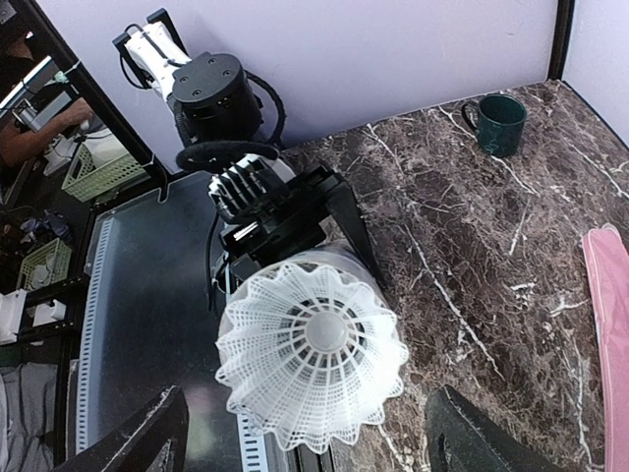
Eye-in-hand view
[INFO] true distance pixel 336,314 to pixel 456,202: 47 cm.
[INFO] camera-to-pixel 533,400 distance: 33 cm.
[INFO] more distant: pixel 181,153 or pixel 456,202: Pixel 456,202.
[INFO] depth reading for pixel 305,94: 65 cm.
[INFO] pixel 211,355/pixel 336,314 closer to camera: Pixel 336,314.
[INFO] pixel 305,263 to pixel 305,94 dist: 61 cm.
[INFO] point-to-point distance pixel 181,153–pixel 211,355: 39 cm.
